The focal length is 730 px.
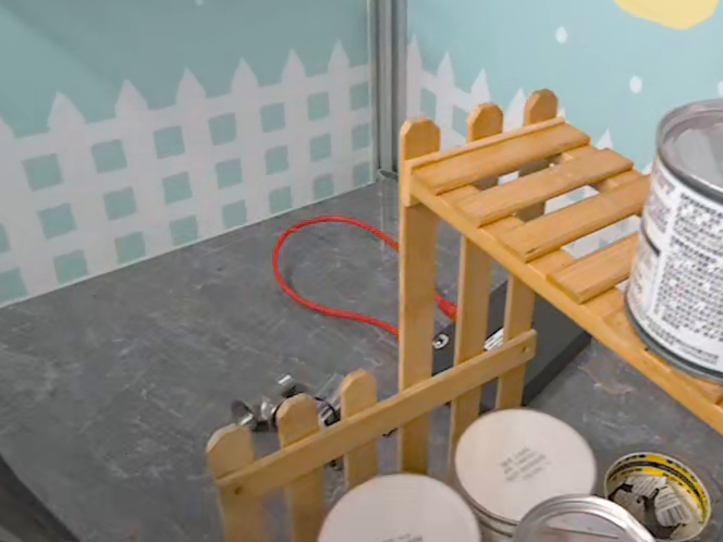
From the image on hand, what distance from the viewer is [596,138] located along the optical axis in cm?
70.7

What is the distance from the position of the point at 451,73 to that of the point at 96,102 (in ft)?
1.21

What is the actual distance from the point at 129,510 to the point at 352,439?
223 millimetres

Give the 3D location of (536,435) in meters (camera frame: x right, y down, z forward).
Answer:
(0.108, 0.094, 0.430)

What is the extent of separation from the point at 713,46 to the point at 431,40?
14.51 inches

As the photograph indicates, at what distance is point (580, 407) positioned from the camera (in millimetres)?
615

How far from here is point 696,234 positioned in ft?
0.69

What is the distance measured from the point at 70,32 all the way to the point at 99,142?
0.10 m

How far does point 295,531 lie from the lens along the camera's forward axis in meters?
0.43

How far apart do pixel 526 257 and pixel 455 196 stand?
0.06 meters

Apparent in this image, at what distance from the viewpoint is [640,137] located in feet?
2.17

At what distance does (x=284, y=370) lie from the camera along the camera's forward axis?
668 millimetres

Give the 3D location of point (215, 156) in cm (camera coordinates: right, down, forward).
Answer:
(-15.1, -11.6, 87.7)

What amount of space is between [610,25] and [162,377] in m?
0.49

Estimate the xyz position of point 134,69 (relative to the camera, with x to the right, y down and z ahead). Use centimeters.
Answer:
(-20.9, -17.9, 79.0)

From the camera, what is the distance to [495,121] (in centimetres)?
37.1

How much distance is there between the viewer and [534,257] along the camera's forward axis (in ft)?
0.97

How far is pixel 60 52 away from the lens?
2.455ft
